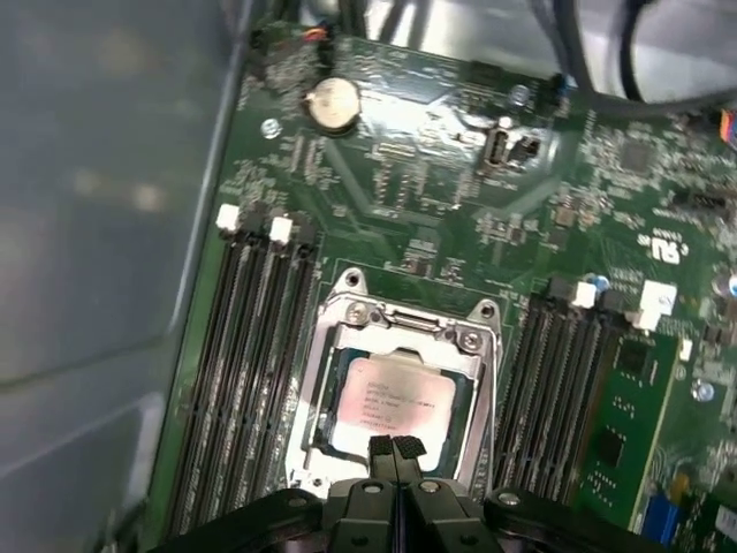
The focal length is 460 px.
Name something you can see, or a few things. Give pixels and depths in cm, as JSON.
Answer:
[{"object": "socket", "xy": [325, 381], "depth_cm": 18.4}, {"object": "metal cover", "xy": [403, 328], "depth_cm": 18.0}, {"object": "chip", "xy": [392, 395], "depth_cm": 17.9}]

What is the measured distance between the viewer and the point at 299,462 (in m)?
0.187

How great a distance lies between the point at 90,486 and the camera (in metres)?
0.151

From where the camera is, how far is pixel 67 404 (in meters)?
0.125

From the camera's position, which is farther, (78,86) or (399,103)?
(399,103)

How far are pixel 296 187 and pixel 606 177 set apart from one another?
0.125 meters

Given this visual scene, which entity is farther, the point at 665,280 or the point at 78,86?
the point at 665,280

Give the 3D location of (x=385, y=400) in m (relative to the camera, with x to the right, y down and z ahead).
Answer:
(0.008, 0.046, 0.179)

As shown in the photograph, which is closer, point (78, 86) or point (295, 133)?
point (78, 86)

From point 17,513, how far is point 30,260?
0.229ft

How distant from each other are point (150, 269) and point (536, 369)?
14.9 centimetres

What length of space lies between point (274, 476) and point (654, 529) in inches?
6.04

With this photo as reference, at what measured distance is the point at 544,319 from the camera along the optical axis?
7.14 inches

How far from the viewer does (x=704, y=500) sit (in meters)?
0.164

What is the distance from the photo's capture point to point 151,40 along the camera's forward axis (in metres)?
0.123

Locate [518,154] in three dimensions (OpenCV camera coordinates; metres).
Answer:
(0.062, -0.051, 0.183)

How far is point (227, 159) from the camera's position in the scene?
0.186 m

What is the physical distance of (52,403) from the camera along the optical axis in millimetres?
119
